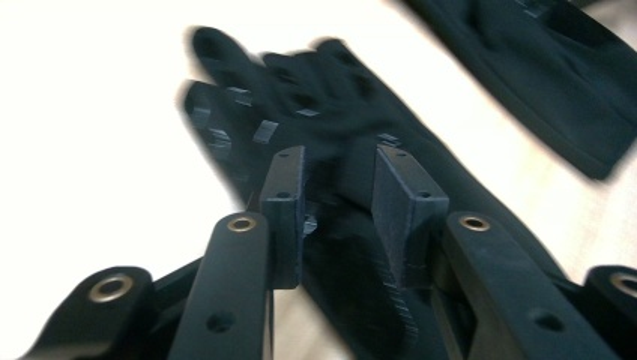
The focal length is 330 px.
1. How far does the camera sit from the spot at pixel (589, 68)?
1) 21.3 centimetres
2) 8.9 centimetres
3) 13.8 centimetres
1
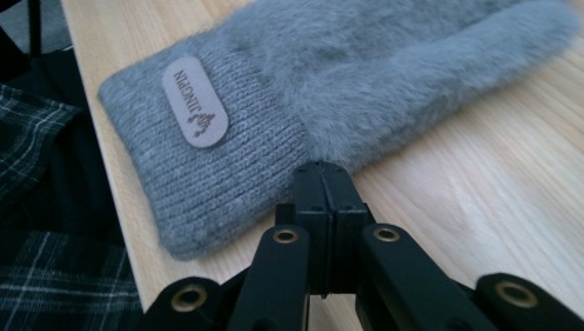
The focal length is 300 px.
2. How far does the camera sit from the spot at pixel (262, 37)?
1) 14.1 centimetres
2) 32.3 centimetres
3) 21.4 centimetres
1
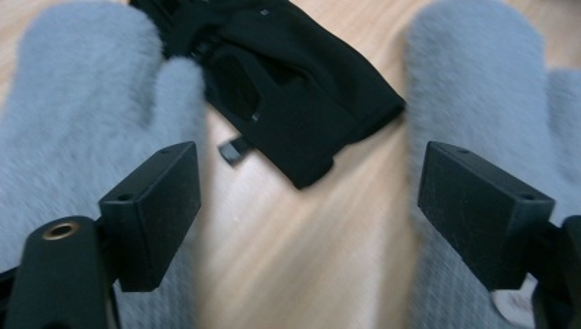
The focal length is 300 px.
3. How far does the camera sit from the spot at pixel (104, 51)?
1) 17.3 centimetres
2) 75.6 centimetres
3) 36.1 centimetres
1
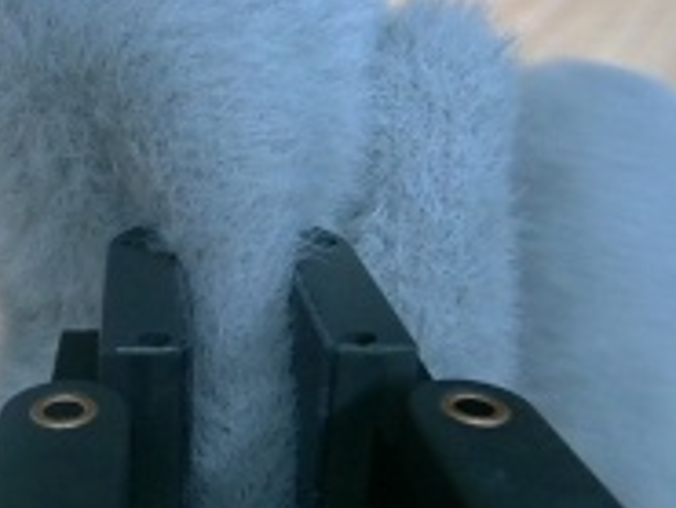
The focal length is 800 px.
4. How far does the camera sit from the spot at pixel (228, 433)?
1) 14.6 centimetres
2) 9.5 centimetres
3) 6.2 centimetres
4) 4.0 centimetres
2
